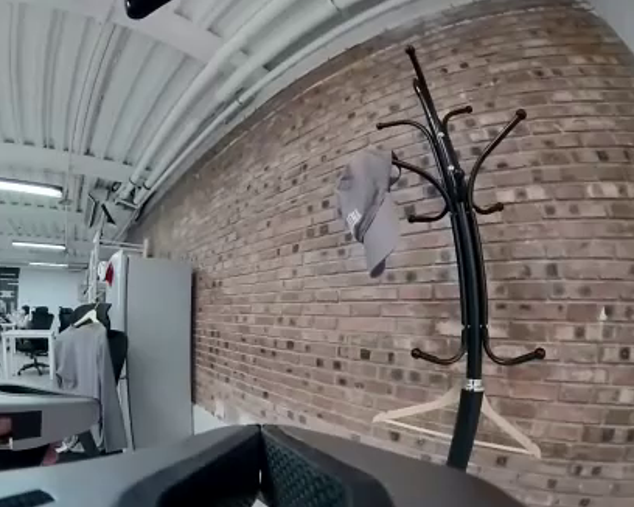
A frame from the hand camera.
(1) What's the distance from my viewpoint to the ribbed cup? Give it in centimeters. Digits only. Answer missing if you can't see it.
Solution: missing
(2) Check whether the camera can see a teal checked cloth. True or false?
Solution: False
